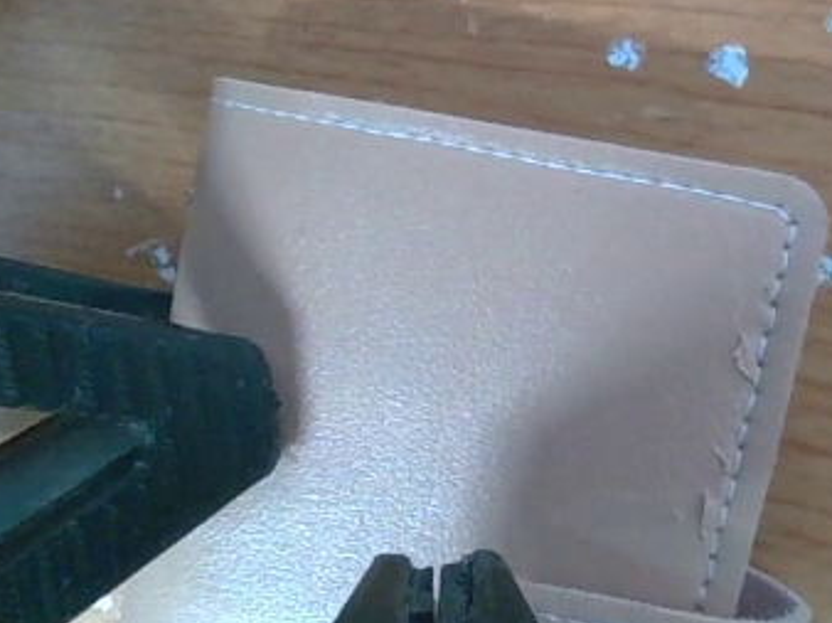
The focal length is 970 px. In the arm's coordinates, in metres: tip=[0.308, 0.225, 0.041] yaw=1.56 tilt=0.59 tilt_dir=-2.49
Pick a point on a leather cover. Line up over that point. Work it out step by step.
Leather cover: pixel (528, 336)
Where the gripper would land: (490, 554)
Offset right in the picture ≈ 0.005 m
Offset up in the picture ≈ 0.024 m
Picture right, in the arm's axes = (cos(yaw), sin(yaw)) = (cos(1.56), sin(1.56)) = (0.011, 1.000)
Picture up, in the arm's axes = (-sin(yaw), cos(yaw)) = (-1.000, 0.011)
Move = offset right × picture right + offset up × picture up = 0.005 × (0.011, 1.000) + 0.024 × (-1.000, 0.011) = (-0.024, 0.005) m
New position = tip + move = (0.308, 0.225) + (-0.024, 0.005) = (0.284, 0.230) m
Length of the move = √((-0.024)² + 0.005²) = 0.025 m
Lined up before the move (within 0.02 m)? 0.025 ≥ 0.02, so no
